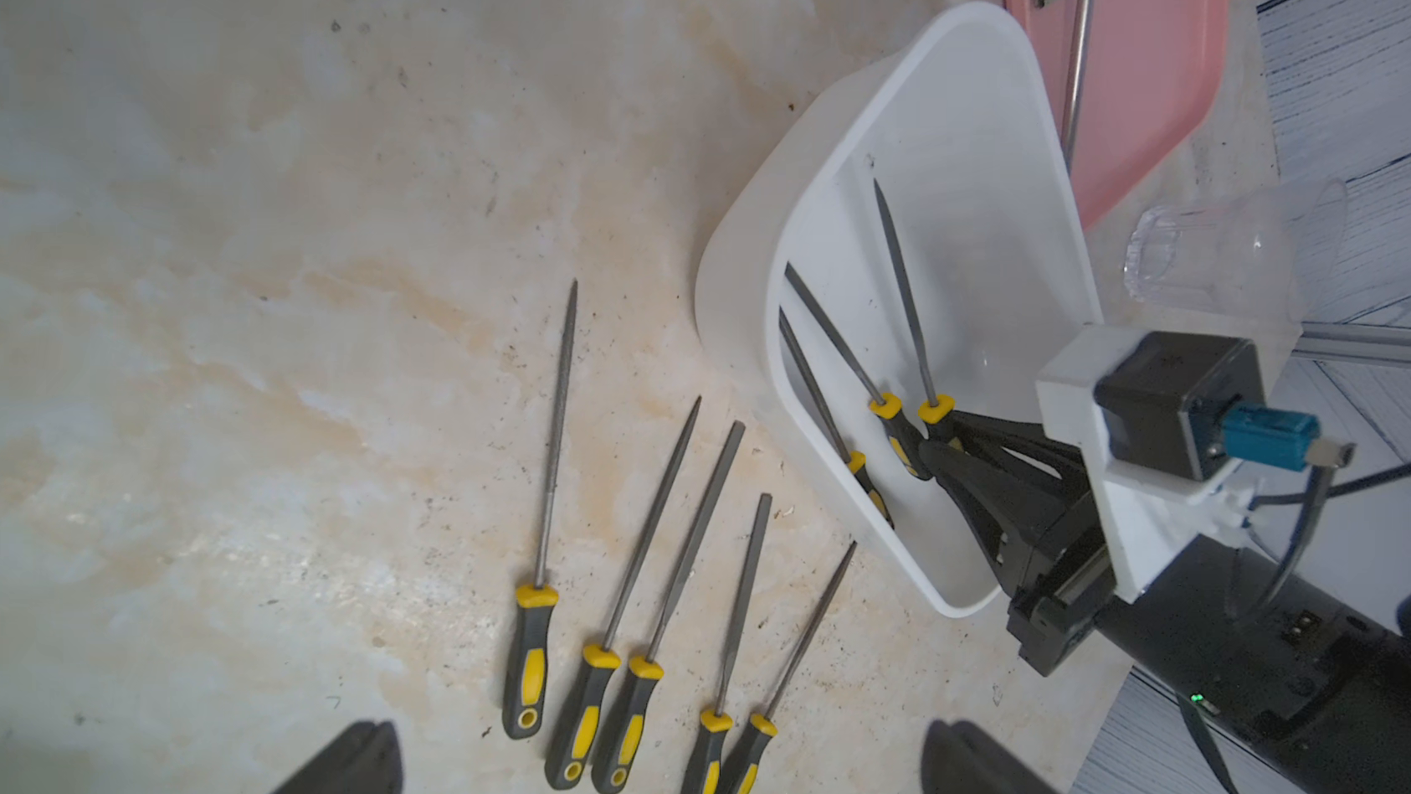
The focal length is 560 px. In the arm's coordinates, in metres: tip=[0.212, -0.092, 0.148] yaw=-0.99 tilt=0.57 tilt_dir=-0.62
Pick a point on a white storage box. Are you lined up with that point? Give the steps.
White storage box: at (940, 119)
Spot straight below the gripper: (450, 469)
Offset right in the image ≈ 0.213 m
Offset up in the image ≈ 0.124 m
Image right, in the arm's axes = (cos(yaw), sin(yaw)) = (cos(-0.99), sin(-0.99)) = (0.549, -0.836)
Image up, in the arm's axes = (-sin(yaw), cos(yaw)) = (0.836, 0.549)
Move = offset right × image right + offset up × image up = 0.213 × (0.549, -0.836) + 0.124 × (0.836, 0.549) = (0.221, -0.110) m
New position = tip + move = (0.212, -0.092) + (0.221, -0.110) = (0.433, -0.202) m
Distance to move = √(0.221² + (-0.110)²) = 0.247 m
Lined up (within 0.02 m)? 0.247 ≥ 0.02, so no
